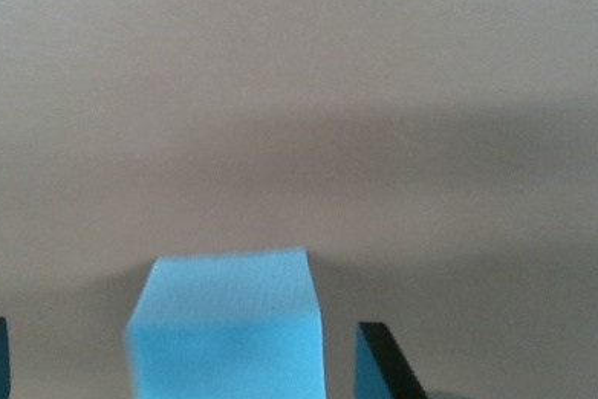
The blue block @ (227, 363) within 3 centimetres of the fingers' ends?
A) No B) Yes
Answer: B) Yes
